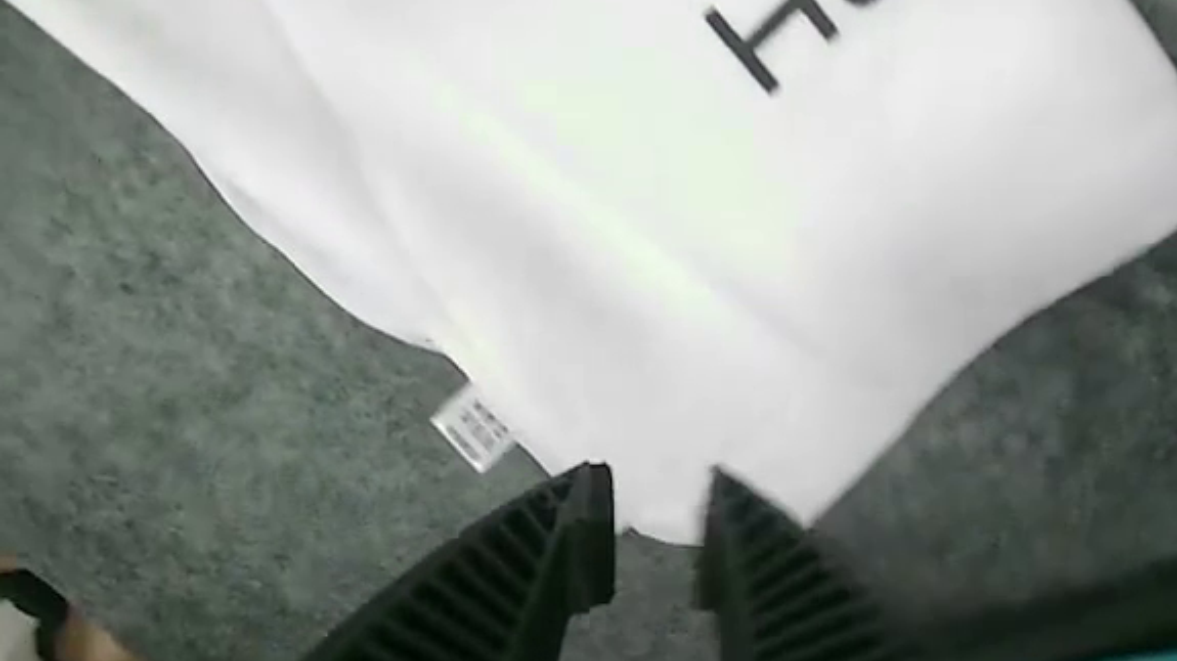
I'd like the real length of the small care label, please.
0.7 in
